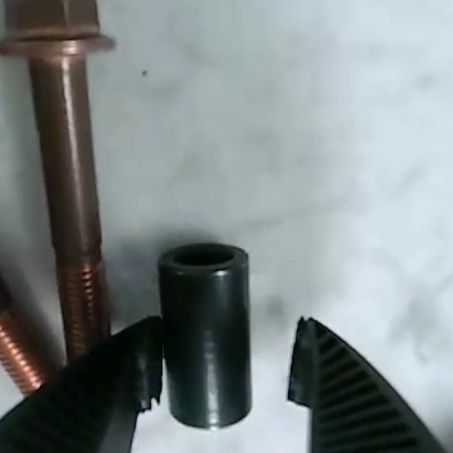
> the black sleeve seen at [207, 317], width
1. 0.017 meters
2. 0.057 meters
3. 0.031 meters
1
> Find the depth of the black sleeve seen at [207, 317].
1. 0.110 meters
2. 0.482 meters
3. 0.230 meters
1
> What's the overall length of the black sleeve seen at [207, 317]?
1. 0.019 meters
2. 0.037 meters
2
